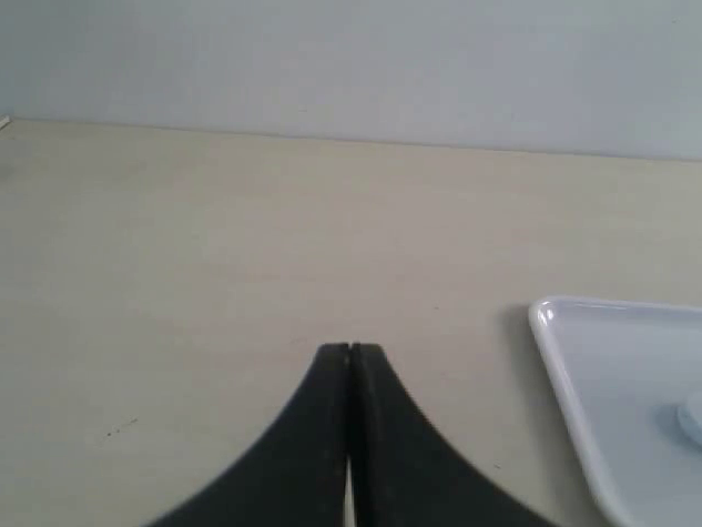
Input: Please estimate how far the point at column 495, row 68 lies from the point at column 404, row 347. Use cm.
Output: 39.9 cm.
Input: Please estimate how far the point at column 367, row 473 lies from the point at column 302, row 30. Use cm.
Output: 60.0 cm.
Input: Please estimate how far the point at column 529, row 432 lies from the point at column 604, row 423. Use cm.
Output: 5.1 cm.
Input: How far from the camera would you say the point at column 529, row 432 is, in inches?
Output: 13.3 in.
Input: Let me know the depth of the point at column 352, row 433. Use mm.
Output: 101 mm.
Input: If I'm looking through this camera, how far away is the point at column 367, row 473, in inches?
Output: 3.0 in.
